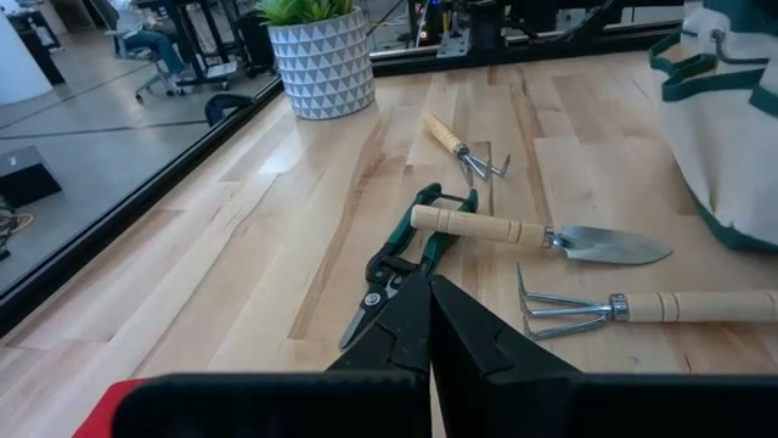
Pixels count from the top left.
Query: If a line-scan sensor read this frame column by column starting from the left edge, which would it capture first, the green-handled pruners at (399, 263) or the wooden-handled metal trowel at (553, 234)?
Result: The green-handled pruners.
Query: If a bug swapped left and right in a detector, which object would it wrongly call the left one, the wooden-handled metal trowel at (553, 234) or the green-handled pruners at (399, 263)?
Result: The wooden-handled metal trowel.
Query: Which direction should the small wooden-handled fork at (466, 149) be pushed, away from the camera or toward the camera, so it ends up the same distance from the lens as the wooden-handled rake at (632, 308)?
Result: Toward the camera.
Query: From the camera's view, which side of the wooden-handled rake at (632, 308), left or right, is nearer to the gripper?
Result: Left.
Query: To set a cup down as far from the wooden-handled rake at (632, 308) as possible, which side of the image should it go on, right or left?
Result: Left.
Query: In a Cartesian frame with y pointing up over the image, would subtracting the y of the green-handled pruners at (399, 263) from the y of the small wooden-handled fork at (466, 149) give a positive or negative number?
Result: Positive.
